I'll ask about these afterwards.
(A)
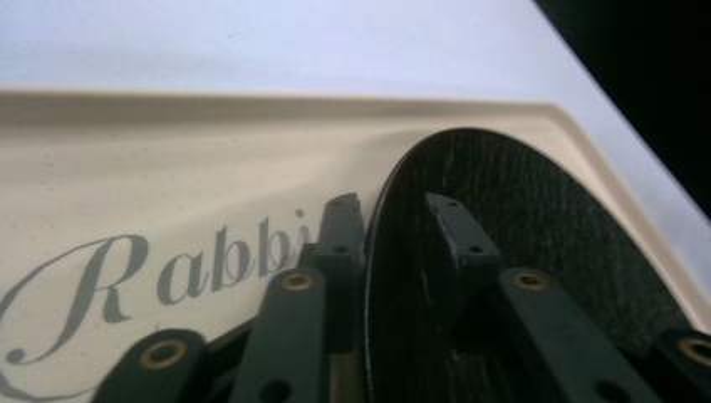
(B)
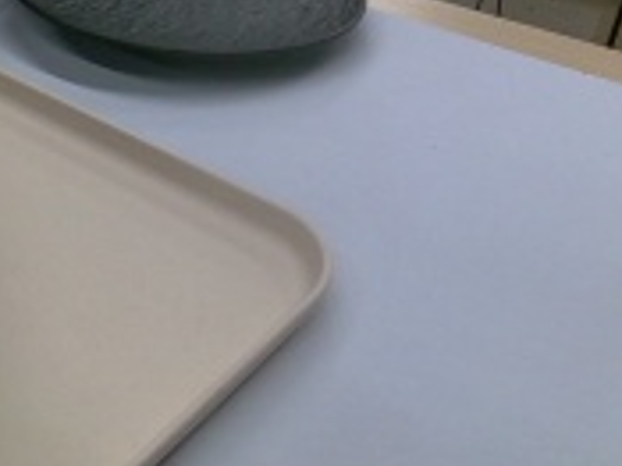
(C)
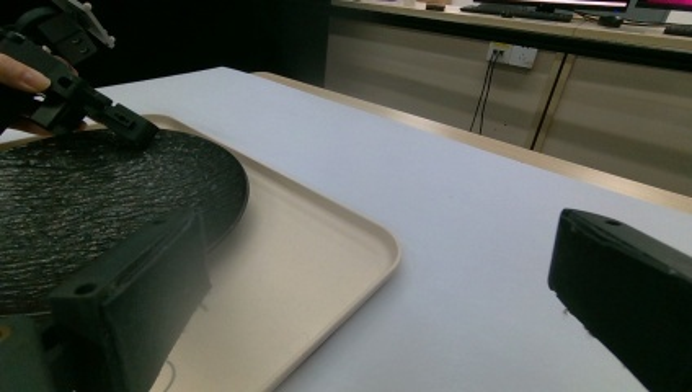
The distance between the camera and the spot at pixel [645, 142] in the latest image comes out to one hundred twenty-four centimetres.
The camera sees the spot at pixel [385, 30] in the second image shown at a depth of forty-six centimetres.
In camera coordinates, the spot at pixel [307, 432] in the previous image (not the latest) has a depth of twenty-two centimetres.
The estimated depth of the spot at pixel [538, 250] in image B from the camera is thirty centimetres.
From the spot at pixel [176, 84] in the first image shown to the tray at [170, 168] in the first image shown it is four centimetres.
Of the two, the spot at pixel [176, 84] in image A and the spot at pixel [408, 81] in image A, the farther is the spot at pixel [408, 81] in image A.
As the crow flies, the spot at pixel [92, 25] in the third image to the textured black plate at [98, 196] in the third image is eighteen centimetres.
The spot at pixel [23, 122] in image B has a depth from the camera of thirty-three centimetres.
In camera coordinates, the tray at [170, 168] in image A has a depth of eleven centimetres.
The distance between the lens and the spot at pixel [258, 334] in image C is twenty centimetres.
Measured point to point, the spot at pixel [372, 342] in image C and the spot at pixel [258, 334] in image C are seven centimetres apart.
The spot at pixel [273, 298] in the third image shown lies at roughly twenty-three centimetres from the camera.
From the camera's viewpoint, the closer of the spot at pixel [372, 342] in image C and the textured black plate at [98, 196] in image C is the spot at pixel [372, 342] in image C.
